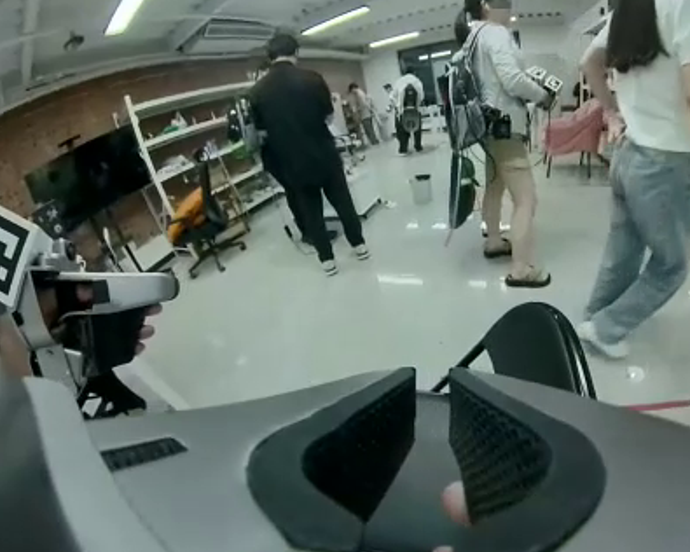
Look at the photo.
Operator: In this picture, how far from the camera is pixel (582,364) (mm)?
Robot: Depth: 210 mm.
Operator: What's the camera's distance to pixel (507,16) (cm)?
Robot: 72.3 cm or so.
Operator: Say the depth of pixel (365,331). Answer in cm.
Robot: Around 145.0 cm.
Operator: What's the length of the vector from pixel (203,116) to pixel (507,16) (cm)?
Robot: About 393.8 cm, straight-line.
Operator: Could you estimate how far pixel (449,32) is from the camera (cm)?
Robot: The camera is 348.7 cm from pixel (449,32).
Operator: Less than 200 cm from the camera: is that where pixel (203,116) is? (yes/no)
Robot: no
